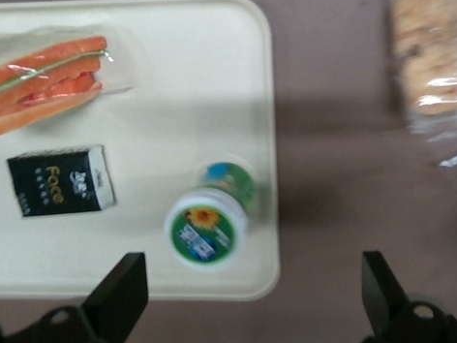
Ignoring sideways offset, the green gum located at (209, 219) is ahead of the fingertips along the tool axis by 9 cm.
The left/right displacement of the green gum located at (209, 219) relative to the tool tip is 4 cm left.
